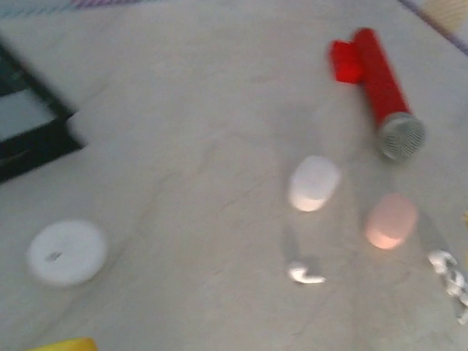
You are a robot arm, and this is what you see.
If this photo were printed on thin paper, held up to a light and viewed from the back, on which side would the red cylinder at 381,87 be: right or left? left
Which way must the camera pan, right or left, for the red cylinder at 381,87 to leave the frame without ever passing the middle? left
